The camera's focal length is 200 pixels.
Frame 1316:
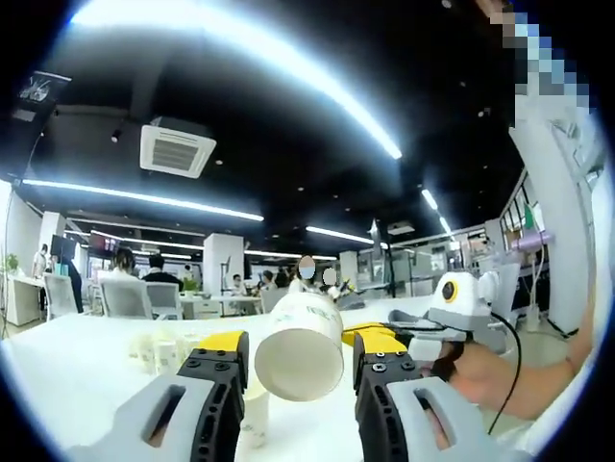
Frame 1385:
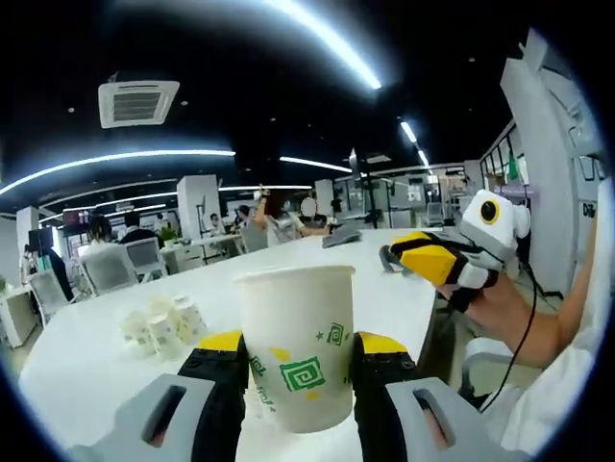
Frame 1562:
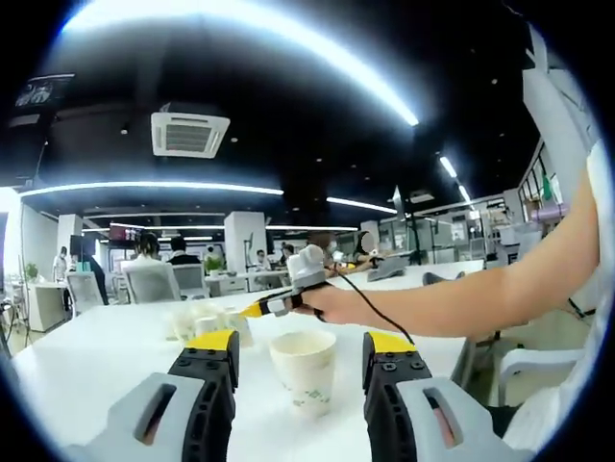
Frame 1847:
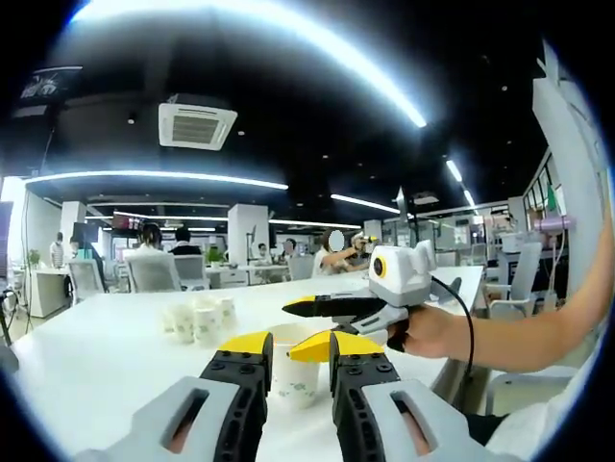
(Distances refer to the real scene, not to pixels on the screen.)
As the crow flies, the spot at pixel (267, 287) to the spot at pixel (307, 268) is 82.9 centimetres.
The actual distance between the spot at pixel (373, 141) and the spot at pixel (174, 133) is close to 283.8 centimetres.
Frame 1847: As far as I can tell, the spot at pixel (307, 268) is 201.1 centimetres from the camera.
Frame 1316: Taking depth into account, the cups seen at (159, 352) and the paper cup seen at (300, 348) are 39.0 centimetres apart.
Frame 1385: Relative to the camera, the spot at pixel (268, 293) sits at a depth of 9.3 centimetres.
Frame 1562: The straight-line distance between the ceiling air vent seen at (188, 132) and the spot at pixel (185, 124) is 15.9 centimetres.
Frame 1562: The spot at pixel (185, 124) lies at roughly 168.9 centimetres from the camera.
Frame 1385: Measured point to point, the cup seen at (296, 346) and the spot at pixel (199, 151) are 410.8 centimetres apart.
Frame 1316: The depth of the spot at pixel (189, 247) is 520.8 centimetres.
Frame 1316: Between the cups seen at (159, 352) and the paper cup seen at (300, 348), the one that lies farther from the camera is the cups.
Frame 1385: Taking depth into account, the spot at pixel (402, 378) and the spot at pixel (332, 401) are 4.6 centimetres apart.
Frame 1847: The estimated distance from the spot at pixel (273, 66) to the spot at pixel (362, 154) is 217.6 centimetres.
